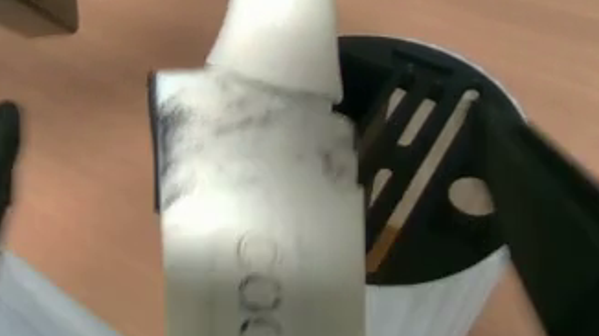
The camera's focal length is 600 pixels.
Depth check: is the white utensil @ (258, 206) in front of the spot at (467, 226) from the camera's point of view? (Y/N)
Y
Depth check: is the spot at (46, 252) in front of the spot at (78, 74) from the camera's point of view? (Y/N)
Y
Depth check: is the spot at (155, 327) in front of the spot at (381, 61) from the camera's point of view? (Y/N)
N
